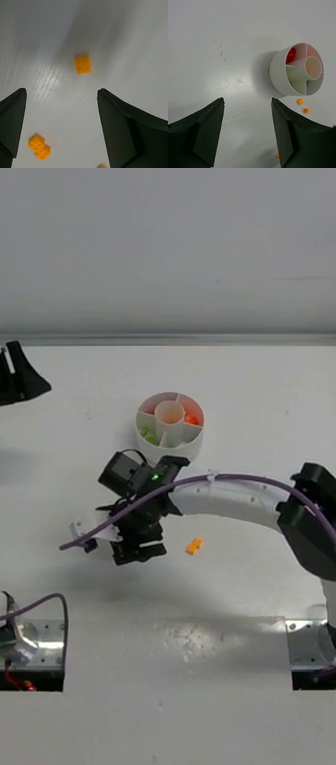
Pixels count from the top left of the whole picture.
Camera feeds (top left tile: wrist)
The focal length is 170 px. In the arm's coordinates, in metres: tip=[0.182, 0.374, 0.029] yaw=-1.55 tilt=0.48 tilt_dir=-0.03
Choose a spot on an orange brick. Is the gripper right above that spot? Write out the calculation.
Orange brick: pixel (83, 64)
Spot straight below the gripper: (60, 71)
Error right in the image ≈ 0.024 m
Error up in the image ≈ 0.009 m
Image right, in the arm's axes = (cos(yaw), sin(yaw)) = (cos(-1.55), sin(-1.55)) = (0.021, -1.000)
Image up, in the arm's axes = (-sin(yaw), cos(yaw)) = (1.000, 0.021)
Move = error right × image right + error up × image up = 0.024 × (0.021, -1.000) + 0.009 × (1.000, 0.021) = (0.010, -0.024) m
New position = tip + move = (0.182, 0.374) + (0.010, -0.024) = (0.192, 0.350) m
Length of the move = √(0.010² + (-0.024)²) = 0.026 m
Lined up (within 0.02 m)? 0.026 ≥ 0.02, so no
